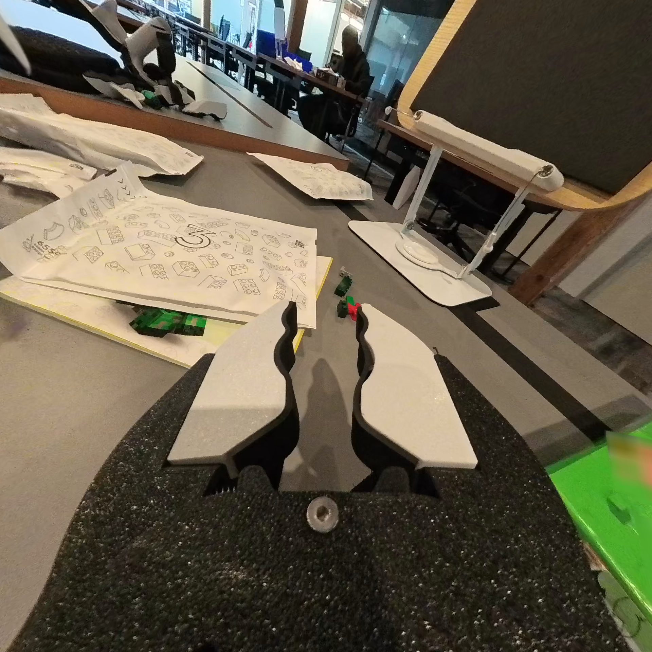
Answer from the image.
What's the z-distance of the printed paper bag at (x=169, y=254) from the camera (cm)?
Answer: 22 centimetres
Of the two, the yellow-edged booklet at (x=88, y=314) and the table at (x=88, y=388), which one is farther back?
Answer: the yellow-edged booklet
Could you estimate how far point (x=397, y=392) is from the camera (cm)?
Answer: 8 centimetres
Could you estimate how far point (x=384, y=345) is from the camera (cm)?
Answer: 10 centimetres
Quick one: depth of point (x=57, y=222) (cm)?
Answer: 21 centimetres
